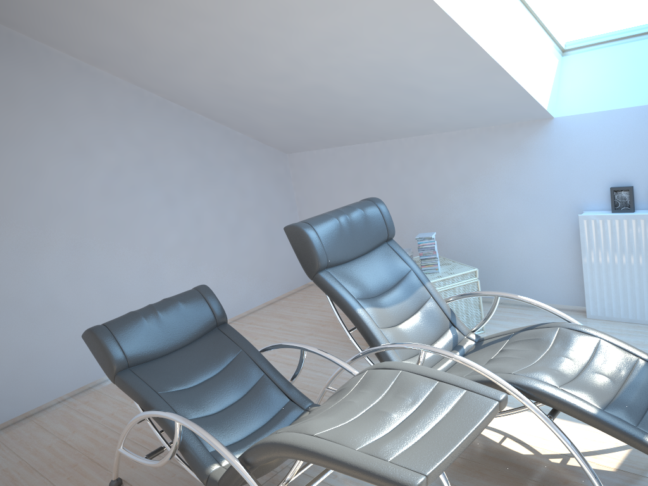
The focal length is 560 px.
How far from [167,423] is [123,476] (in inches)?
35.8

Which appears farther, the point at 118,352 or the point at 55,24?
the point at 55,24

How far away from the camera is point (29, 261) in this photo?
4235 mm

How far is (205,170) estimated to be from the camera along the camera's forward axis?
17.6 feet

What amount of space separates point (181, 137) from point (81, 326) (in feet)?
6.15

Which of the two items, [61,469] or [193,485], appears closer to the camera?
[193,485]

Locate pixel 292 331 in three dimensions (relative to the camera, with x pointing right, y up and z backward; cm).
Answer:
(-28, -80, -503)

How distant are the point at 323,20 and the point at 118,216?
8.17 ft

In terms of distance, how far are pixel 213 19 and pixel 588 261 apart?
3092mm

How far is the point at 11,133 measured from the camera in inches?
162

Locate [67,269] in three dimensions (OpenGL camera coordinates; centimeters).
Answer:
(-203, -21, -444)

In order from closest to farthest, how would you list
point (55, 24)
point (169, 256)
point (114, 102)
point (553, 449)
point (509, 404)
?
1. point (553, 449)
2. point (509, 404)
3. point (55, 24)
4. point (114, 102)
5. point (169, 256)

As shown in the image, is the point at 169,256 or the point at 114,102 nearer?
the point at 114,102

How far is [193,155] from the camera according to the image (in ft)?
17.2

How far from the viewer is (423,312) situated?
10.7ft

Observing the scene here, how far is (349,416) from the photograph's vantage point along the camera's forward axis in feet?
6.86

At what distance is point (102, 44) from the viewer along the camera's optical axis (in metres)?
4.12

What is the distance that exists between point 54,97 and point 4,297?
1.57 meters

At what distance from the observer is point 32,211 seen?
13.9 feet

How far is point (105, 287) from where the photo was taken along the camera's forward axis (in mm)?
4665

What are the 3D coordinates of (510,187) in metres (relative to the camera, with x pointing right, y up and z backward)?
(1.49, 0.44, -4.47)

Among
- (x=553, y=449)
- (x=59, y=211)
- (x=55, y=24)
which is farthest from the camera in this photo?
(x=59, y=211)

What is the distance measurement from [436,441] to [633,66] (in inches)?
127
